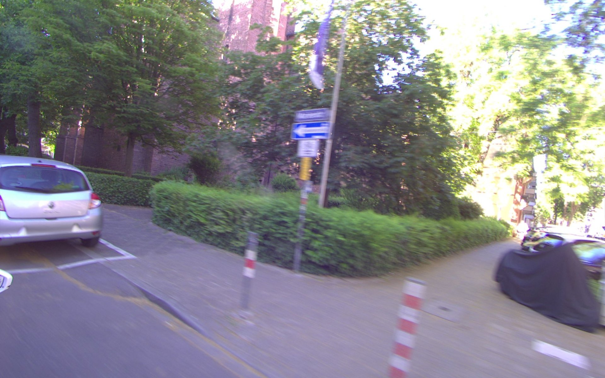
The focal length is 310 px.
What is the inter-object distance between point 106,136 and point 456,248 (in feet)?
106

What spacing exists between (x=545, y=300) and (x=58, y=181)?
875cm

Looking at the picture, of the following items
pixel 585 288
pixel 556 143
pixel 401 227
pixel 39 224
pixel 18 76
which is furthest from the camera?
pixel 18 76

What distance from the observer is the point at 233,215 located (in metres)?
6.69

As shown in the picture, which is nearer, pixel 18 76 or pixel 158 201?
pixel 158 201

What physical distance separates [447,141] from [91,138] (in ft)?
109

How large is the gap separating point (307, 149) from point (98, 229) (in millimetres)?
3910

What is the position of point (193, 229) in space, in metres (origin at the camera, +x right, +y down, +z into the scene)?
(-2.66, 0.74, 7.50)

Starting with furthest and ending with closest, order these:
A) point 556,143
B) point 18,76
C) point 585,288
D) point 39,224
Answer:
point 18,76 → point 556,143 → point 585,288 → point 39,224

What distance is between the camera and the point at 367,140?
1030cm

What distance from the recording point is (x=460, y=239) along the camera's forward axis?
1230 centimetres

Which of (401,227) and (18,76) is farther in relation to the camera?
(18,76)

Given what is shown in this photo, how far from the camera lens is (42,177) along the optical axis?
4944mm

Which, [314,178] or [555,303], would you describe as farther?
[314,178]

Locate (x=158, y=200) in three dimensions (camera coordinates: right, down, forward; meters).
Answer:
(-4.01, 0.08, 8.58)

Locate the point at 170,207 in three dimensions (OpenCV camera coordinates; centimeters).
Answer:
(-344, 25, 805)

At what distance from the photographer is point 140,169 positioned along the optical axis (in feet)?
82.5

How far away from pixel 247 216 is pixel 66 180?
364cm

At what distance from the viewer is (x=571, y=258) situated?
5.34 m

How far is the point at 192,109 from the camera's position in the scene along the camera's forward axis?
43.1ft

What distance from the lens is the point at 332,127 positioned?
5.48 m

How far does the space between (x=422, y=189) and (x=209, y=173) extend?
39.0 ft

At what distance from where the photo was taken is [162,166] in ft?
87.5
